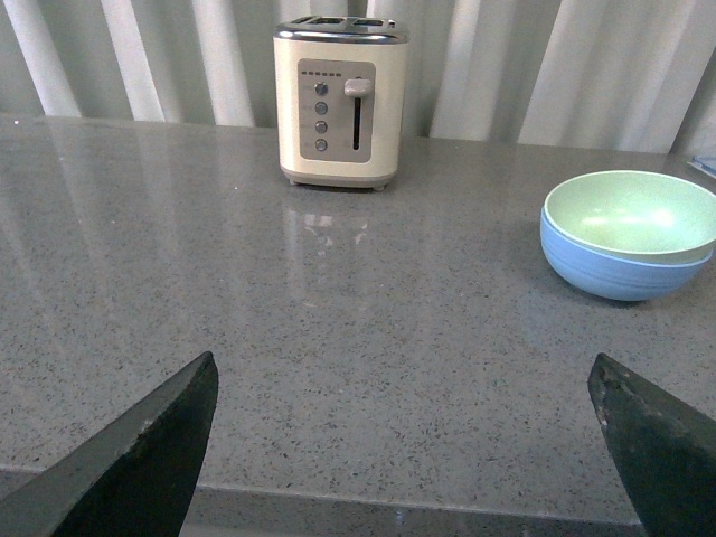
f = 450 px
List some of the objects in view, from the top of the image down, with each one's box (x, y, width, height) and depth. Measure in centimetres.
- white curtain: [0, 0, 716, 153], 72.9 cm
- cream toaster: [274, 16, 134, 174], 47.9 cm
- light green bowl: [544, 170, 172, 94], 42.2 cm
- blue bowl: [540, 209, 173, 92], 35.8 cm

